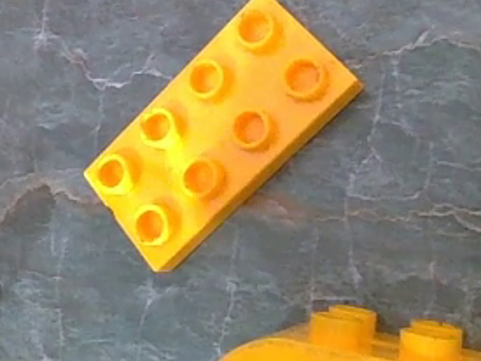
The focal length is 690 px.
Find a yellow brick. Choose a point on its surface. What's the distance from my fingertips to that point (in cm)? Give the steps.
Where the fingertips would meet: at (149, 360), depth ≈ 9.3 cm
Yellow brick: at (263, 86), depth ≈ 15.5 cm
Ahead = object depth - fingertip depth = 15.5 - 9.3 = 6.2 cm
Right of the fingertips ≈ 2.6 cm
Down from the fingertips ≈ -3.9 cm
Straight-line distance = √(ahead² + right² + down²) = √(6.2² + 2.6² + (-3.9)²) = 7.8 cm
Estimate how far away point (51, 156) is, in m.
0.19
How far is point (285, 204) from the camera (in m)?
0.16
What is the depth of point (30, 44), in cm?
20.0
